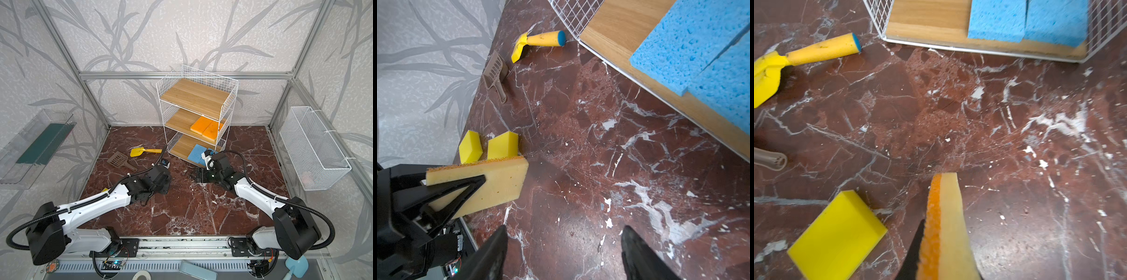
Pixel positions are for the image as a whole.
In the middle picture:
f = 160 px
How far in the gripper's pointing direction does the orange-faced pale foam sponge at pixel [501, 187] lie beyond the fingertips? Estimated 11.3 centimeters.
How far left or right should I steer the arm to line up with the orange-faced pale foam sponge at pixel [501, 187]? 8.3 centimeters to the left to line up with the orange-faced pale foam sponge at pixel [501, 187].
